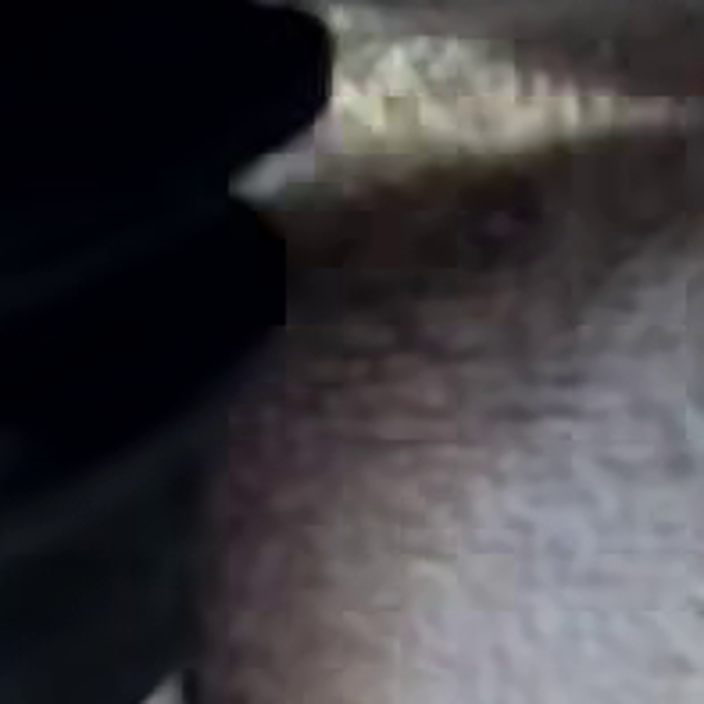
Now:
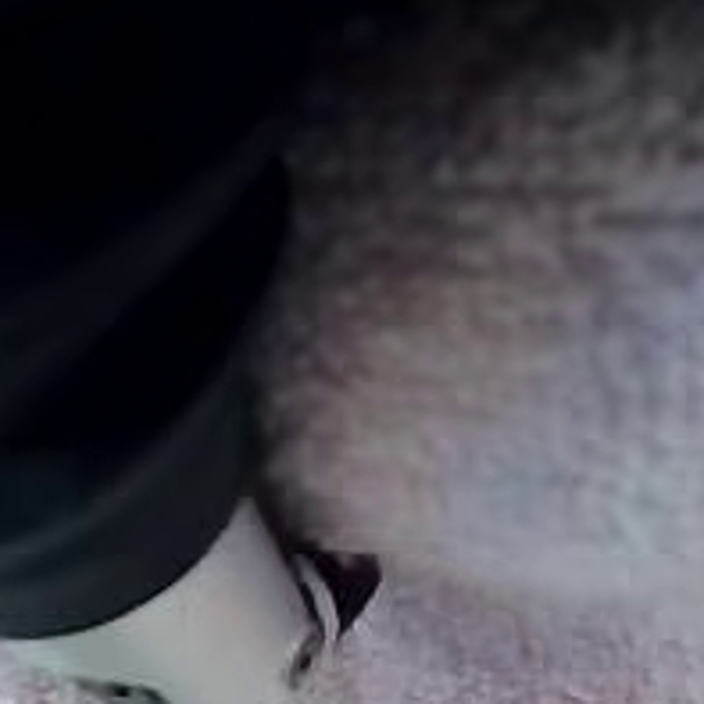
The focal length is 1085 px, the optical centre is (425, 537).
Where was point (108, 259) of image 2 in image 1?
on the gripper
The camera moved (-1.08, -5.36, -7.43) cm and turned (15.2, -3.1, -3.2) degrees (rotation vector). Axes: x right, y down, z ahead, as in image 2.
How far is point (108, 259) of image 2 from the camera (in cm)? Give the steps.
Same point in image 1: it moves with the camera, so can't triangulate
Estimated depth ≈ 6.0 cm
